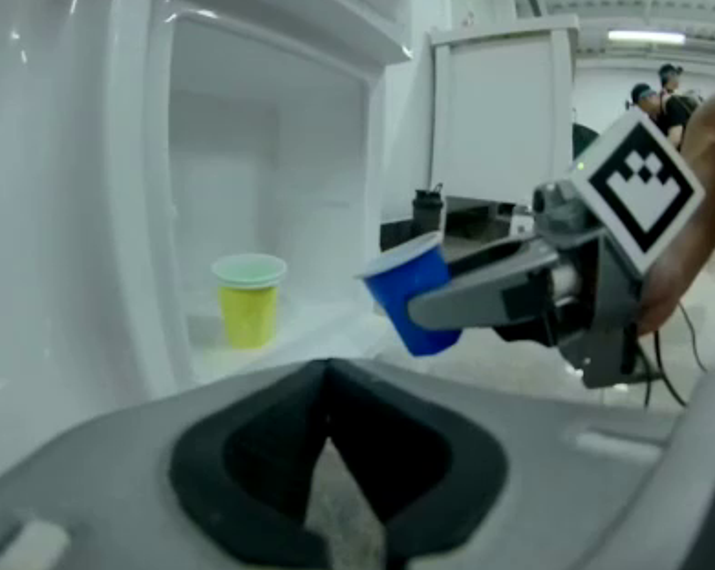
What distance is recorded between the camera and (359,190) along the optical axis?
0.324 meters

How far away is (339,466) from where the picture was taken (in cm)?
24.8

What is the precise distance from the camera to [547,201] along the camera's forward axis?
17.1 cm

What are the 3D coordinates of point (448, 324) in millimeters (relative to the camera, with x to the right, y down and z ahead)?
(58, 26, 177)

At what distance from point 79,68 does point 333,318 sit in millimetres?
338

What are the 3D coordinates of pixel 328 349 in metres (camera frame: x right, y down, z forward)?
(-0.035, 0.081, 0.345)

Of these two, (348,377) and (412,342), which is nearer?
(348,377)

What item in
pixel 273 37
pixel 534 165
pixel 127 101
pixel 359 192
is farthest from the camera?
pixel 534 165

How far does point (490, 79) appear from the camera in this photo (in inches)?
31.34

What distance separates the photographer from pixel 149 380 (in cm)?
14.7

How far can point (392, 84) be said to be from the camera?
735mm

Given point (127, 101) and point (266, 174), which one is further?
point (266, 174)

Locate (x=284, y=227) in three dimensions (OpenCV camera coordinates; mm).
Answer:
(-114, -89, 415)

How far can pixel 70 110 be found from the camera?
2.65 inches

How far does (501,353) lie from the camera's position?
0.429m

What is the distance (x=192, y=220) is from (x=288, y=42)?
0.246 metres

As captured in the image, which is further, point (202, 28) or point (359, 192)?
point (359, 192)

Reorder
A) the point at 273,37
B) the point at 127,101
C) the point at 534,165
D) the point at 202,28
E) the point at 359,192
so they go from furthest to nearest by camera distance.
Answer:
the point at 534,165 > the point at 359,192 > the point at 273,37 > the point at 202,28 > the point at 127,101

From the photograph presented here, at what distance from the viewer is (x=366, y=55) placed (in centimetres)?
24.6

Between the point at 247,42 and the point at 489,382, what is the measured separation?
481 millimetres

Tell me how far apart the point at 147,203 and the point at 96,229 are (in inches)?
1.81

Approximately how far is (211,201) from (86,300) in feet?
0.841

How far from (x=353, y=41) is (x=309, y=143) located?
152 millimetres
